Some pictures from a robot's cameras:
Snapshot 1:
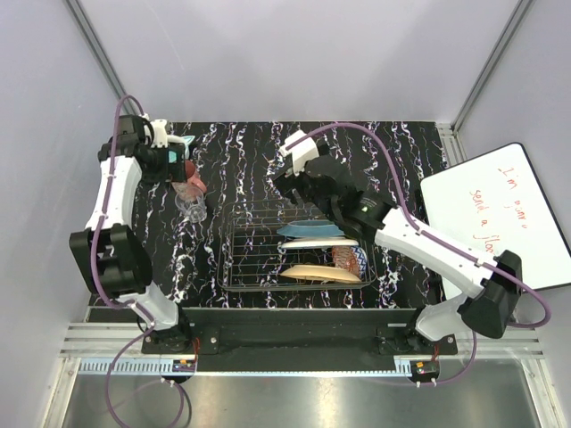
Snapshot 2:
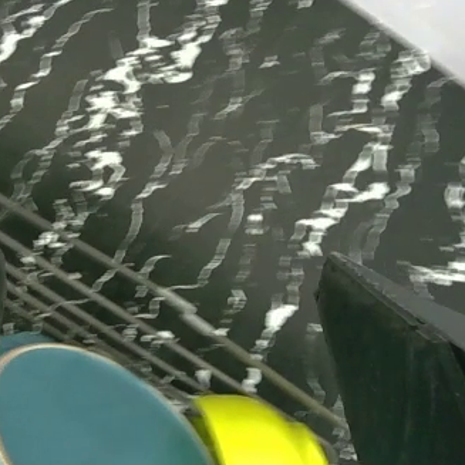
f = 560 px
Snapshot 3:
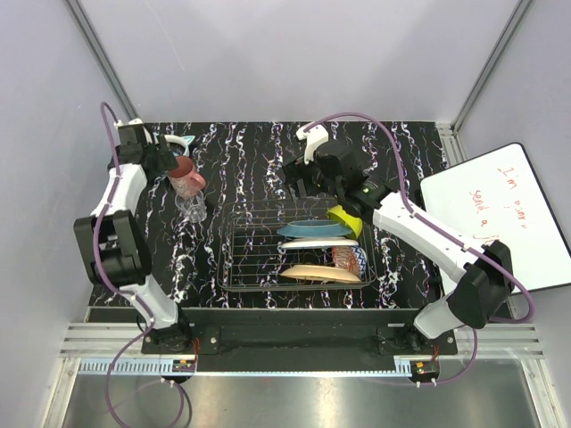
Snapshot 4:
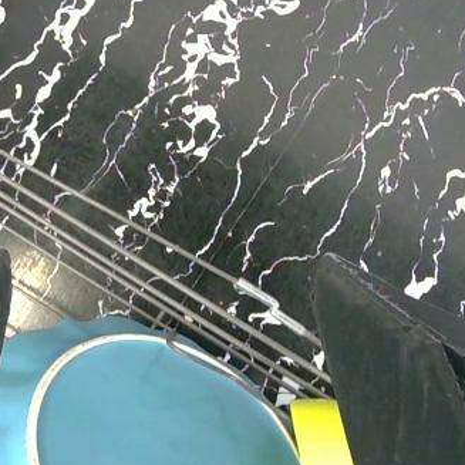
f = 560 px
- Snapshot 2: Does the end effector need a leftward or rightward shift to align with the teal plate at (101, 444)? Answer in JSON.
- {"answer": "left"}
